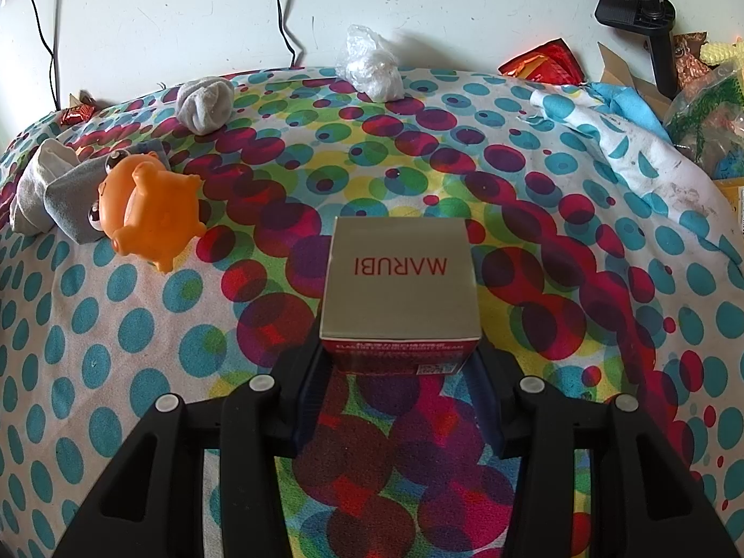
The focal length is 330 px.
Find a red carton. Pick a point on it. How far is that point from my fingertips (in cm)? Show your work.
Where the fingertips would meet: at (398, 324), depth: about 12.9 cm
Red carton: at (400, 309), depth: about 8.9 cm
Ahead = object depth - fingertip depth = 8.9 - 12.9 = -4.0 cm
Right of the fingertips: about 0.0 cm
Down from the fingertips: about -1.6 cm
Distance = sqrt(ahead^2 + right^2 + down^2) = sqrt((-4.0)^2 + 0.0^2 + (-1.6)^2) = 4.3 cm
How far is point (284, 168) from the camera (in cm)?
19.0
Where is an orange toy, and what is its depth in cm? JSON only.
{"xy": [146, 208], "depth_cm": 11.4}
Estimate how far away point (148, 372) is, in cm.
10.6
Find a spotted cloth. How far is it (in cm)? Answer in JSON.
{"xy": [614, 280], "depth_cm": 14.1}
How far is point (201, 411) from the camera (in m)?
0.065
